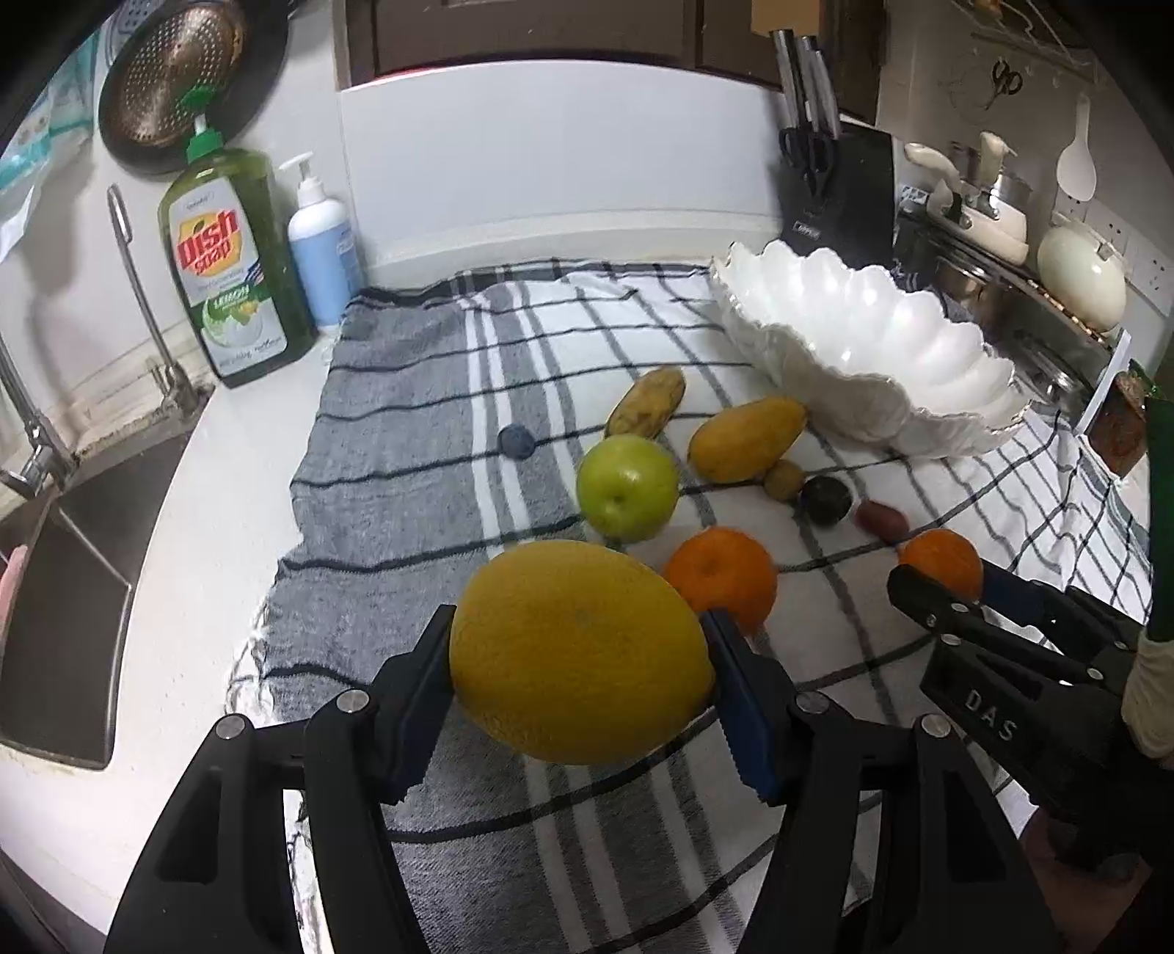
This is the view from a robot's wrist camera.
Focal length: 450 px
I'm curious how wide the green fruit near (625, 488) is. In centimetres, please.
roughly 4.6 centimetres

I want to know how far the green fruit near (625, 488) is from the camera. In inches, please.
Around 7.6 inches.

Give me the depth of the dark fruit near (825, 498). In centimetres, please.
21.3 centimetres, roughly.

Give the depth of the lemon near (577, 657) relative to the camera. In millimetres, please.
It's roughly 86 millimetres from the lens.

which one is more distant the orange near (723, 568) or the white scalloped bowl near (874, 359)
The white scalloped bowl, I'd say.

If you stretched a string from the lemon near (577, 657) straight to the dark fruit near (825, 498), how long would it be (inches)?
It's about 7.2 inches.

